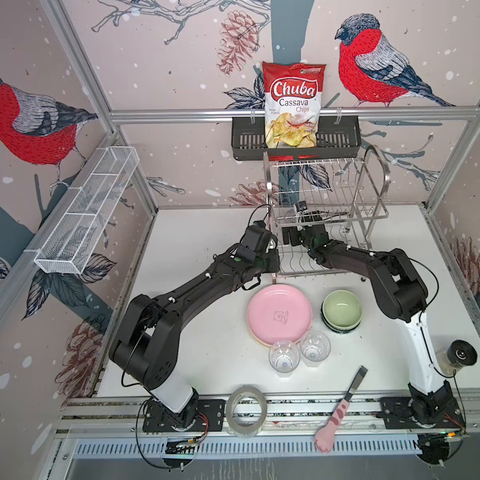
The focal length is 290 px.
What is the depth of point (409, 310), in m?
0.611
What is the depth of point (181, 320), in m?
0.458
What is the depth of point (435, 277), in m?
0.554
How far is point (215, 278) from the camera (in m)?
0.577
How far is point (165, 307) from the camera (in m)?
0.476
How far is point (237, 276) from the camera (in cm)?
61.6
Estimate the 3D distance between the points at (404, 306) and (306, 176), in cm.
71.6
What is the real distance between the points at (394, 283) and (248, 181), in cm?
75.4
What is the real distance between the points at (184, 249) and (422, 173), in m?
0.986
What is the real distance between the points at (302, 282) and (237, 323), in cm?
25.7
